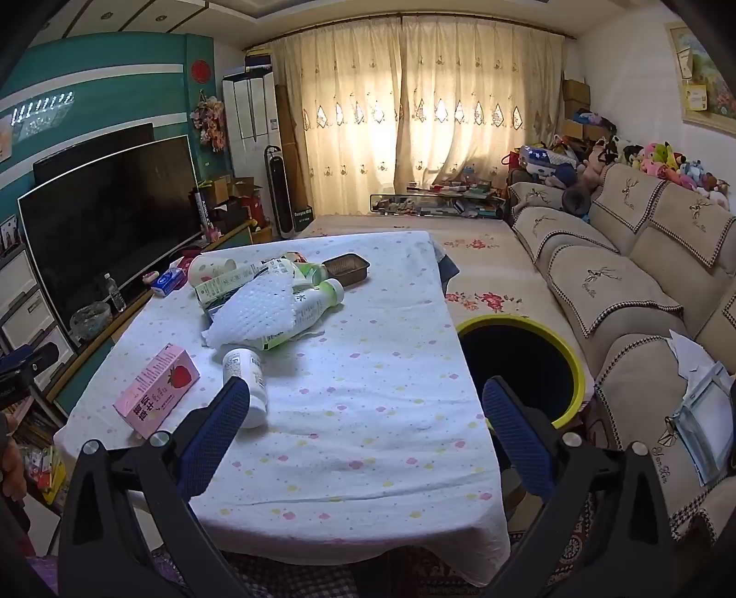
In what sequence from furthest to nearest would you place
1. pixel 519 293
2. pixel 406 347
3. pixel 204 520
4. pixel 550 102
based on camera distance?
pixel 550 102
pixel 519 293
pixel 406 347
pixel 204 520

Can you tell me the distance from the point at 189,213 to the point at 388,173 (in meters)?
1.977

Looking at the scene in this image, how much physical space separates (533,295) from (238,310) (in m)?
1.431

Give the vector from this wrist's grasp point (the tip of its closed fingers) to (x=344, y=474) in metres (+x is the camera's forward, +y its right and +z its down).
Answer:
(0.089, -0.019, 0.117)

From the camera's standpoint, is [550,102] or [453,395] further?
[550,102]

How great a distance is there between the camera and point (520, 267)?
1548 mm

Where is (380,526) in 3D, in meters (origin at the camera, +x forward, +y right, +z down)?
(0.174, 0.012, 0.182)

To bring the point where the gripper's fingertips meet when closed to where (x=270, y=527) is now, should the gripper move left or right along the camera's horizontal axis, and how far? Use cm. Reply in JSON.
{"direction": "left", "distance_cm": 8.1}

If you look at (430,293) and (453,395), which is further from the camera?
(430,293)

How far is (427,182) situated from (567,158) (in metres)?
1.466

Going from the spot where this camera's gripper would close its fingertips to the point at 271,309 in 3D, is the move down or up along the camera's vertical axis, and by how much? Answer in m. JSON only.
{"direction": "up", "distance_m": 0.028}

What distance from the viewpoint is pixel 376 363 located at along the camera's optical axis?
1.080ft

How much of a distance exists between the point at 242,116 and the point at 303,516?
9.581 feet

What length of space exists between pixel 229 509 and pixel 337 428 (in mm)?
138

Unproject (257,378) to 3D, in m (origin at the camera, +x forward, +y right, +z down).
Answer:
(0.276, -0.113, 0.081)

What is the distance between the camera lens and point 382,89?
87.91 inches

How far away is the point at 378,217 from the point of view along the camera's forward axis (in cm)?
254.5

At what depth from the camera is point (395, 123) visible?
2434 mm

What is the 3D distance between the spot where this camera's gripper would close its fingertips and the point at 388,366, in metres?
0.200

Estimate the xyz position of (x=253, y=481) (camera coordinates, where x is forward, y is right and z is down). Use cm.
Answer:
(20.9, -10.4, 16.7)

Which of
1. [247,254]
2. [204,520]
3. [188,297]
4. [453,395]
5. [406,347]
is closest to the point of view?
[204,520]

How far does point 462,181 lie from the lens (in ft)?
8.245

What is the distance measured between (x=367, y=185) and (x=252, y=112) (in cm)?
144.0

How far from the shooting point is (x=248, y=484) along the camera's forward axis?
0.206 metres

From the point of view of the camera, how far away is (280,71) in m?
2.152

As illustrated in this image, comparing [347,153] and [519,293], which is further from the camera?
[347,153]

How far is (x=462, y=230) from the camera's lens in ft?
6.975
